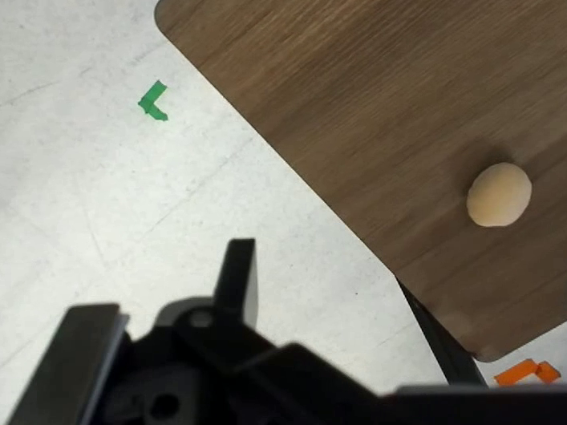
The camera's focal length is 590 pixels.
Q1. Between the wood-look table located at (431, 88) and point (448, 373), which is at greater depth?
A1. point (448, 373)

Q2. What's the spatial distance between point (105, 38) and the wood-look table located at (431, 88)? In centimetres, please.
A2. 88.1 cm

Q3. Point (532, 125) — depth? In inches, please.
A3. 17.8 in

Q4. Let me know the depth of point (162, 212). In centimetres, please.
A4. 136.0 cm

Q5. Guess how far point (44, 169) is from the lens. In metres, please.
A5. 1.320 m

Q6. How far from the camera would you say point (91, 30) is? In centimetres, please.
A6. 115.0 cm

